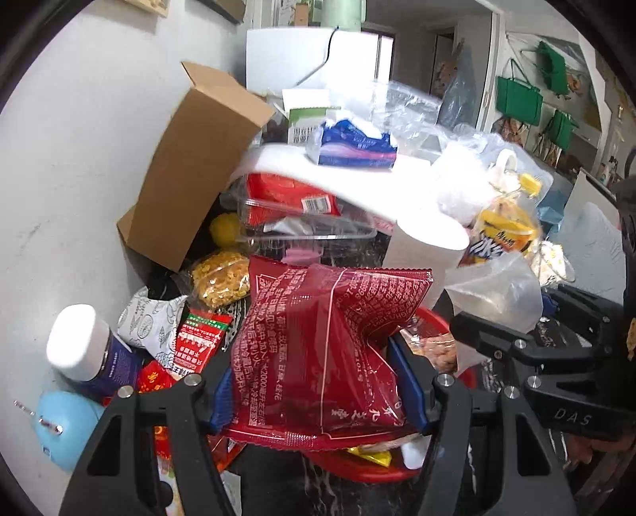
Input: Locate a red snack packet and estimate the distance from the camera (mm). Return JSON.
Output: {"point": [322, 349], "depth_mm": 85}
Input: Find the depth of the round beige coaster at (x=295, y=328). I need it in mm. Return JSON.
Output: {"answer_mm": null}
